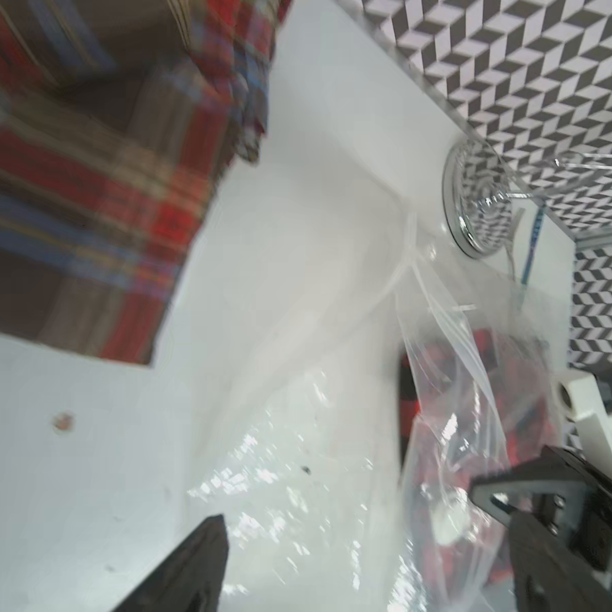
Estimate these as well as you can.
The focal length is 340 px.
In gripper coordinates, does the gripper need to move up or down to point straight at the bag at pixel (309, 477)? Down
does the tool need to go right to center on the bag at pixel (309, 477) Nope
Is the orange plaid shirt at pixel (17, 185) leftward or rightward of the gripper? Left
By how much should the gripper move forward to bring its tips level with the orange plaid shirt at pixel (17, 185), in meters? 0.130 m
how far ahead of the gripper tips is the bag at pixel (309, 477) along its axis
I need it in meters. 0.161 m
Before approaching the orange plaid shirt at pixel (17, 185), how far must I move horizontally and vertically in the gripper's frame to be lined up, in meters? 0.168 m left, then 0.062 m up
